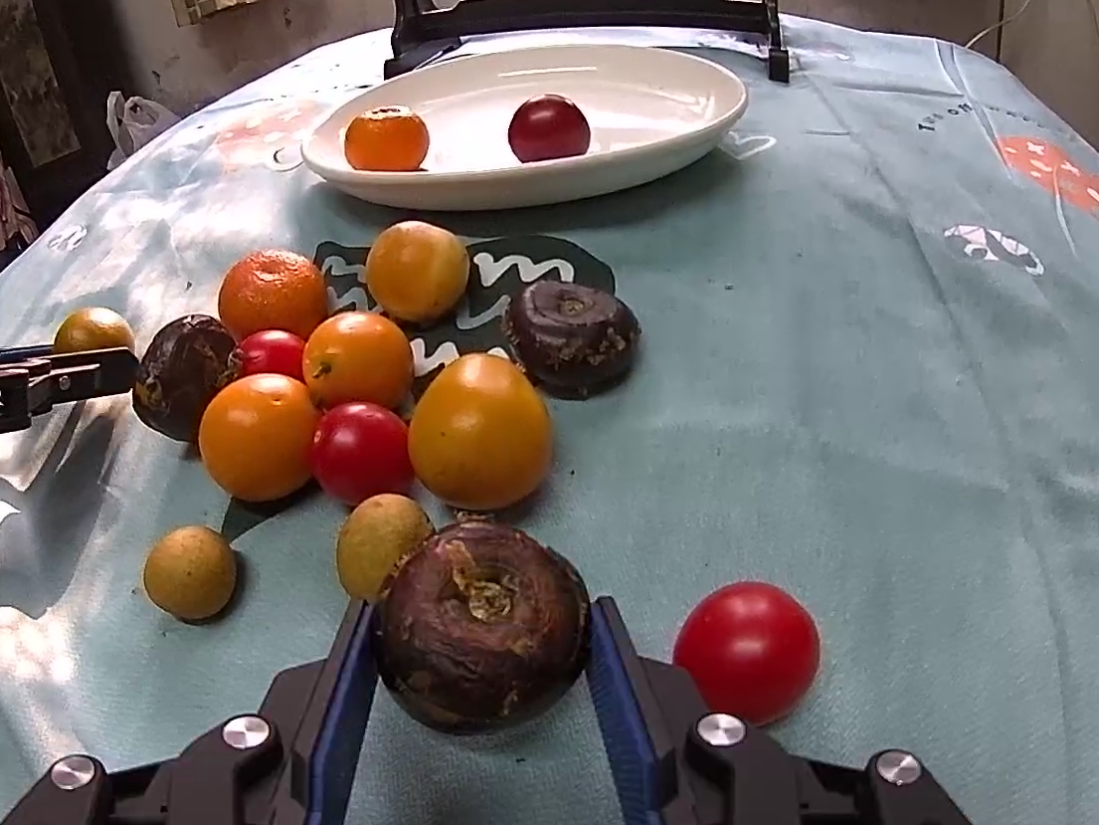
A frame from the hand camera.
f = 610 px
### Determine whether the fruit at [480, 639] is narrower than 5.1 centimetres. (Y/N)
Y.

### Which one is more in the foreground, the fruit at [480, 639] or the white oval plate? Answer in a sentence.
Looking at the fruit at [480, 639] and the white oval plate, the camera sits closer to the fruit.

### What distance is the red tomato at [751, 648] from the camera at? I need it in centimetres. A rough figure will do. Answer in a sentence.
In camera coordinates, the red tomato at [751, 648] has a depth of 10 centimetres.

